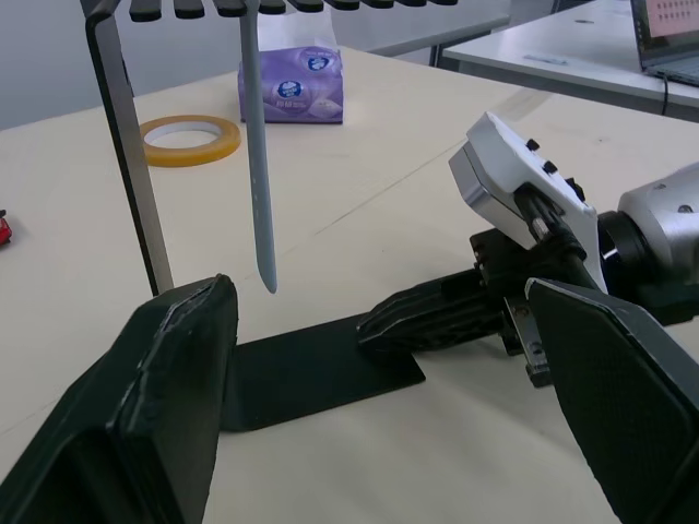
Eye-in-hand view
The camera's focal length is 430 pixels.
**Question:** Find the depth of the hanging strap @ 257,164.
**Answer:** 14.1 centimeters from the camera.

**Question:** Could you estimate how far point 430,447 is from the camera?
**Answer:** About 19.1 centimeters.

**Question:** Give me the range from the camera to point 352,479.
**Answer:** It's roughly 17.9 centimeters from the lens.

**Question:** Is point 639,75 or is point 386,496 the farther one from the camera?
**Answer:** Point 639,75 is the more distant one.

**Question:** Work out how far point 255,134 is from the camera's viewpoint.
**Answer:** Looks like 13.6 centimeters.

